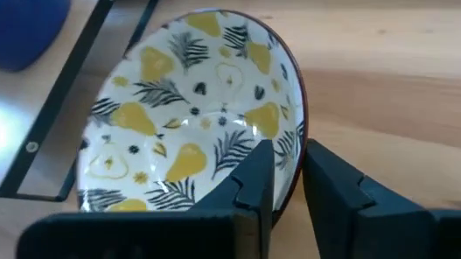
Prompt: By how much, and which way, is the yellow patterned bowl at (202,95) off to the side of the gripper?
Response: Estimate: 4.6cm left.

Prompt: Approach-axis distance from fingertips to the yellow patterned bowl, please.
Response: 5.8cm from the fingertips.

